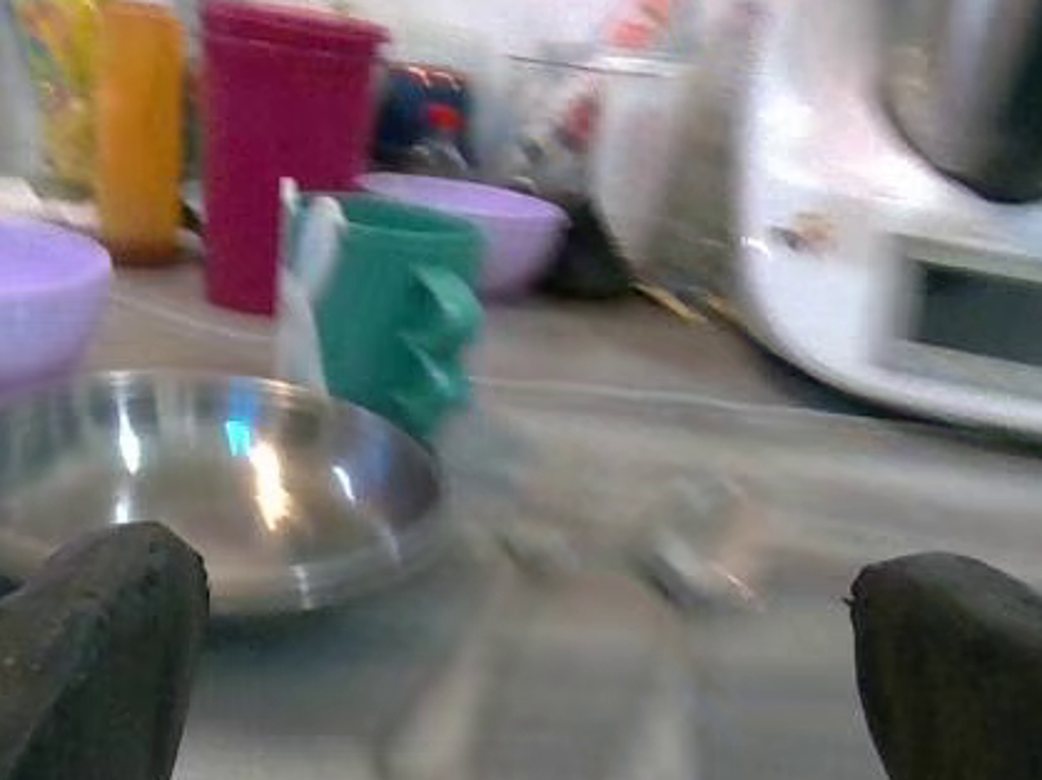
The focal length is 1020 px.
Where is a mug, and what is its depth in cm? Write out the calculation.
Location: (397, 312)
Edge pixels: (315, 318), (482, 318)
Apparent size = 482 - 315 = 167 px
Physical size ≈ 5.9 cm
Depth = focal length * physical size / apparent size = 1020 * 5.9 / 167 = 36.0 cm
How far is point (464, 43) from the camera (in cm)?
75.0
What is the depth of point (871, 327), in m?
0.535
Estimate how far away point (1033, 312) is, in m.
0.527
